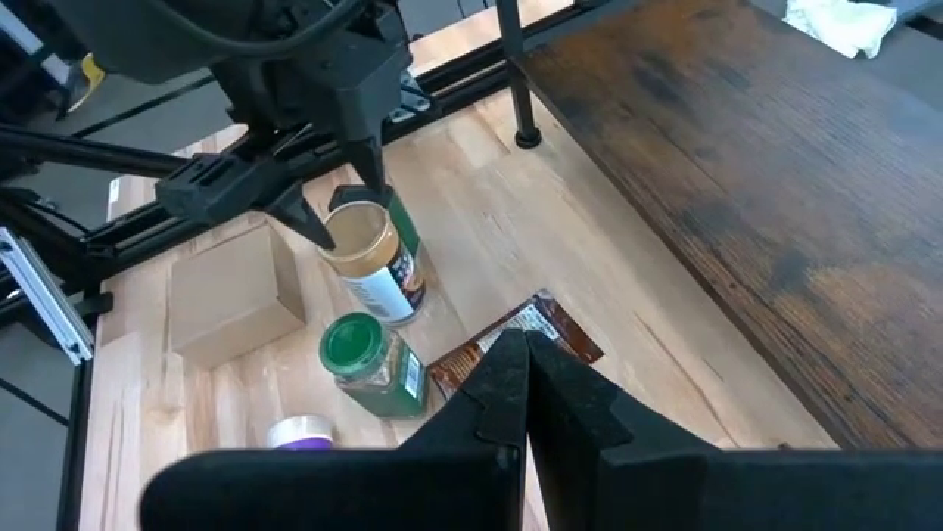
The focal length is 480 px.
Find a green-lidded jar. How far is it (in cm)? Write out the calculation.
Pixel: (374, 366)
Endpoints: (350, 396), (404, 341)
Apparent span = sqrt((404 - 350)^2 + (396 - 341)^2) = 77 px
True span ≈ 5.1 cm
Distance = focal length * true span / apparent span = 480 * 5.1 / 77 = 31.8 cm
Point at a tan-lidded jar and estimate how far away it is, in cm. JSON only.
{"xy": [372, 260], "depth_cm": 35.3}
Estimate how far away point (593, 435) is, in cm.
6.0
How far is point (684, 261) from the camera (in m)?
0.296
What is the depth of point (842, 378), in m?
0.235
